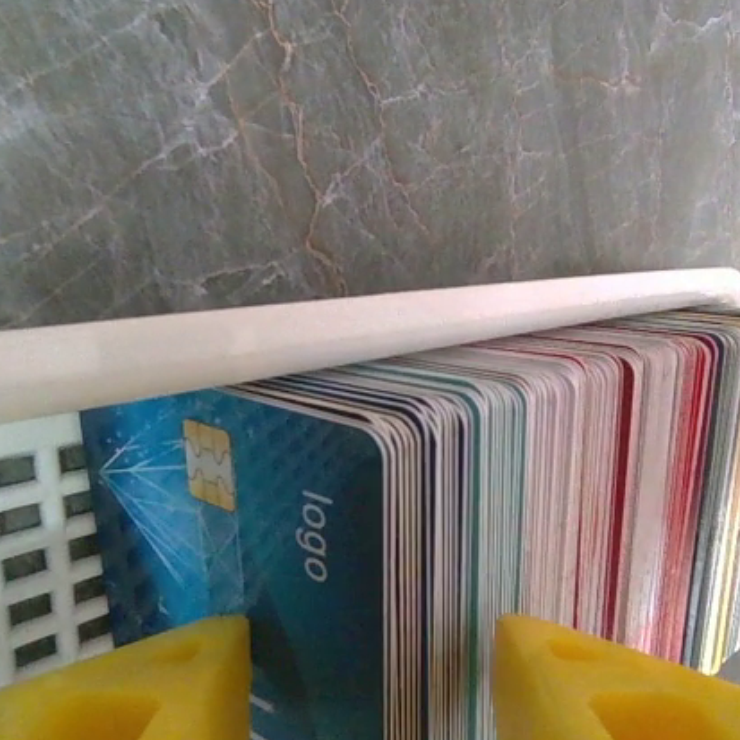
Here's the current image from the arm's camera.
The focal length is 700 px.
Operator: For the quickest grab of the long white slotted tray at [242, 330], should the gripper parked at the left or right edge of the picture be used?
Robot: Left
Operator: To slide the credit cards at [565, 481] away from the centre of the photo, which side of it should you push on, left or right?
Robot: Left
Operator: Were the credit cards at [565, 481] exchanged with an item placed at the very middle of the picture, in which direction, left or right, would the item be carried?
Robot: Right
